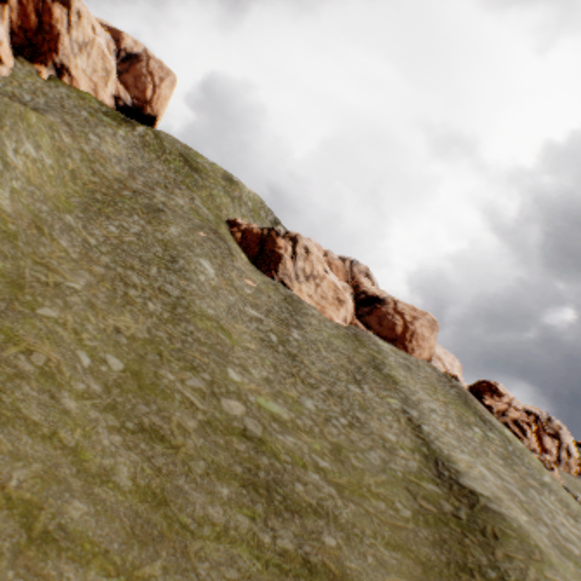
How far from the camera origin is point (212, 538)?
1647cm

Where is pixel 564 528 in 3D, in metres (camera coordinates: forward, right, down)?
(33.14, 15.83, 13.76)

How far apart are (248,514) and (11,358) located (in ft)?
31.4

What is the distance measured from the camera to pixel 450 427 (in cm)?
3785

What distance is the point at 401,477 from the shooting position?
26.8 meters

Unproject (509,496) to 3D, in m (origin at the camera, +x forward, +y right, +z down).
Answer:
(30.93, 11.83, 11.21)

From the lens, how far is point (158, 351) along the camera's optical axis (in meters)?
26.1

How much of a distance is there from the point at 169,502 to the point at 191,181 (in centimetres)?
5270

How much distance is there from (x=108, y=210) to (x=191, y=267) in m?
7.65

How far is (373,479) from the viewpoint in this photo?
25.3m

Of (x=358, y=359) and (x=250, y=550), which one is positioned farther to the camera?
(x=358, y=359)

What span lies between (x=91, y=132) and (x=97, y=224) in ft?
75.5

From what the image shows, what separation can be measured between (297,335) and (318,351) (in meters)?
2.13

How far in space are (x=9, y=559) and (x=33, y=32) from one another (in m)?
65.2

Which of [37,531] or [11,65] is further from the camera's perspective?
[11,65]

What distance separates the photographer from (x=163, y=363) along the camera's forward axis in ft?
82.9

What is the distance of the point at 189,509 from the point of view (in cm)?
1724

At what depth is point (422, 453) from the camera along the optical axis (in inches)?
1195

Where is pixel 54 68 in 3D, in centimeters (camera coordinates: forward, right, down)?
(6340, -2769, -2601)

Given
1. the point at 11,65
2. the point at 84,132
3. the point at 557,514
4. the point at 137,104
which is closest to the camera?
the point at 557,514

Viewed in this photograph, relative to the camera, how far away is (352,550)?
62.6 feet

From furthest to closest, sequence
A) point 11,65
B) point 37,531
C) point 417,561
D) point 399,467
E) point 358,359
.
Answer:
1. point 11,65
2. point 358,359
3. point 399,467
4. point 417,561
5. point 37,531
